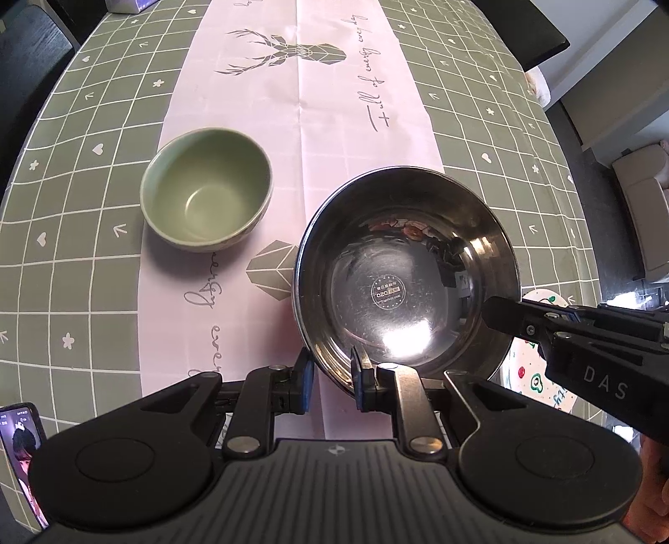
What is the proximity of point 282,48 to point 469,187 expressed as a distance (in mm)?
291

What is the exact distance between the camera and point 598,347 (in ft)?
0.280

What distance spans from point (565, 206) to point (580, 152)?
7.262ft

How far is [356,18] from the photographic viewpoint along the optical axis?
0.368 metres

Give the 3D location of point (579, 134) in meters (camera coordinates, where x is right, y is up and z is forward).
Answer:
(1.996, 1.189, 1.743)

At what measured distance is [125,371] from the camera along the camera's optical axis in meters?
0.199

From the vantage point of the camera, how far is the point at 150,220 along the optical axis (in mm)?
180

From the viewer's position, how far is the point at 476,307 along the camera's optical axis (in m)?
0.179

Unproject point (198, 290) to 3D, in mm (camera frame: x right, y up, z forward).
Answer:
(-107, -8, 228)

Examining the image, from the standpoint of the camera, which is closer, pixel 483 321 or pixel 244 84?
pixel 483 321

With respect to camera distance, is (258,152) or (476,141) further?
(476,141)

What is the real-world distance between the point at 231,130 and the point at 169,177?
0.198 feet

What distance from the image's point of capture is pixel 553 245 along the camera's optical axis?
33.4 centimetres

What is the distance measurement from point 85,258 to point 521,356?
0.413 meters

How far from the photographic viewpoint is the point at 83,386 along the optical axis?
0.605 ft

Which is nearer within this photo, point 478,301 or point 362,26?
point 478,301

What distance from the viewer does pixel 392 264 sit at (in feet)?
0.596

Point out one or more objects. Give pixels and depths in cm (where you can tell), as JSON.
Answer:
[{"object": "large steel bowl", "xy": [401, 285], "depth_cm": 18.2}, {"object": "green ceramic bowl", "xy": [207, 201], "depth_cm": 23.9}, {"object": "phone", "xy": [21, 451]}, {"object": "painted white plate", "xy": [529, 368], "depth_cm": 25.6}]
